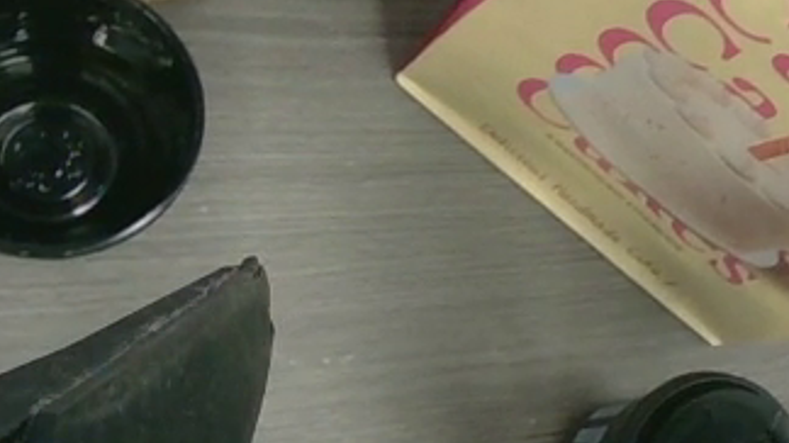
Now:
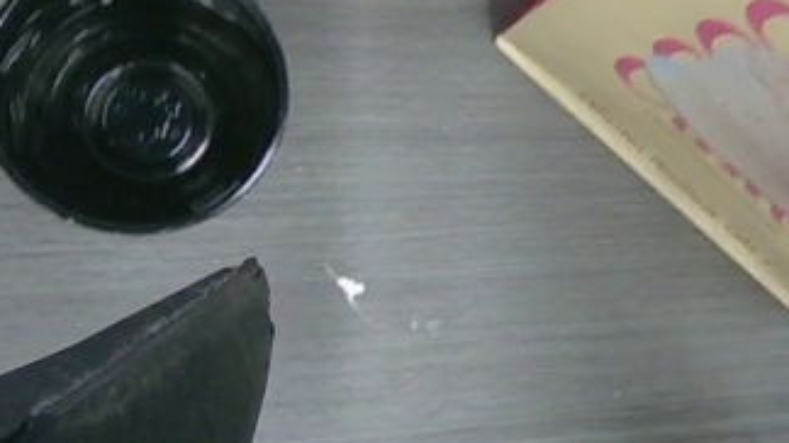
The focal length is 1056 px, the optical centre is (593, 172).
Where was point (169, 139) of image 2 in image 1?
[69, 179]
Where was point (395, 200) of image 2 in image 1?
[303, 236]
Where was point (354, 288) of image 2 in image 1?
hidden
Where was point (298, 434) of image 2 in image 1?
out of view
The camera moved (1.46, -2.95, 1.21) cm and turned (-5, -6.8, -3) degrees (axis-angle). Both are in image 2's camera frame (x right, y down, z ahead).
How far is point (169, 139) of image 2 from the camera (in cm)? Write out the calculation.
Match in image 1: (69, 179)
Lens distortion: small
Corrected for the turn = (69, 179) rotated by (5, 6.8, 3) degrees = (218, 65)
Disparity in y = 65 - 139 = -74 px
Pixels from centre = 65 - 172 = -107 px
Depth = (focal length * move down - pixels from centre * move ahead) / disparity = (1056 * (-2.95) - (-107) * 1.21) / (-74) = (-3115.2 - (-129.47)) / (-74) = -2985.73 / (-74) = 40.3 cm
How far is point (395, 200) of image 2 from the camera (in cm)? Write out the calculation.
Match in image 1: (303, 236)
Lens distortion: small
Corrected for the turn = (303, 236) rotated by (5, 6.8, 3) degrees = (434, 132)
Disparity in y = 132 - 200 = -68 px
Pixels from centre = 132 - 172 = -40 px
Depth = (focal length * move down - pixels from centre * move ahead) / disparity = (1056 * (-2.95) - (-40) * 1.21) / (-68) = (-3115.2 - (-48.4)) / (-68) = -3066.8 / (-68) = 45.1 cm
